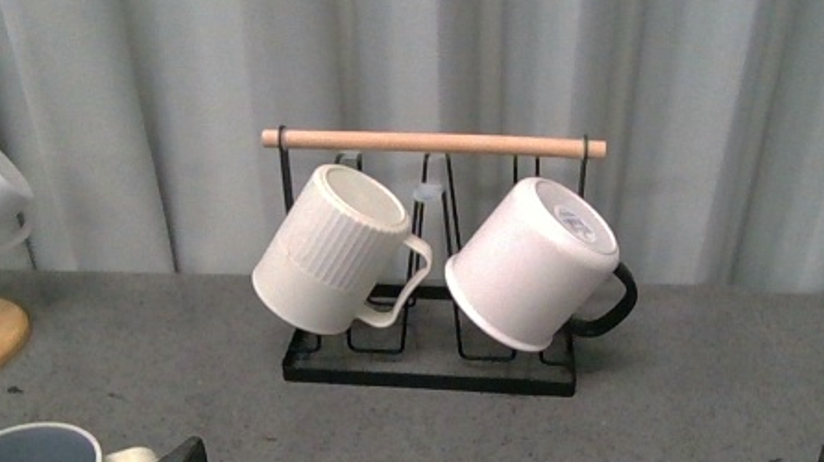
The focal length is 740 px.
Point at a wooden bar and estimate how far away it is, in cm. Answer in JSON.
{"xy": [298, 139], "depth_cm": 54.7}
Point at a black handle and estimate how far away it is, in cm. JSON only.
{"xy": [581, 328], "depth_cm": 54.0}
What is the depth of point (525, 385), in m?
0.553
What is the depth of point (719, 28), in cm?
59.1
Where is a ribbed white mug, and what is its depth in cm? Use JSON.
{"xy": [348, 226], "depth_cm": 48.2}
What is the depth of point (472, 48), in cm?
63.2
